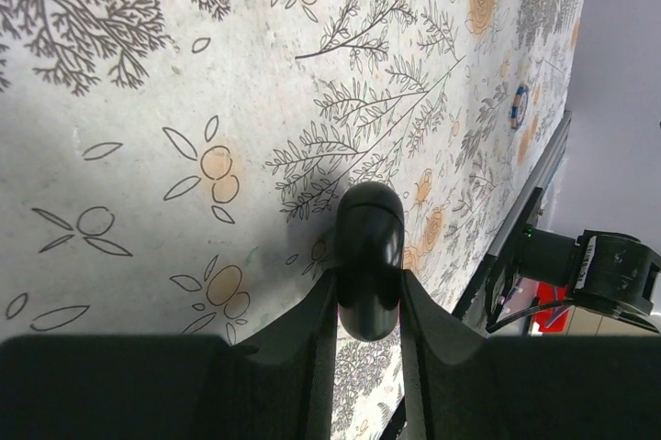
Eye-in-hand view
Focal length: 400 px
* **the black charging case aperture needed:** 0.9 inches
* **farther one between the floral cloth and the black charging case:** the black charging case
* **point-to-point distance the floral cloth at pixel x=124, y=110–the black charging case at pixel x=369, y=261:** 3.0 inches
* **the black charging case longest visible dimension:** 2.3 inches
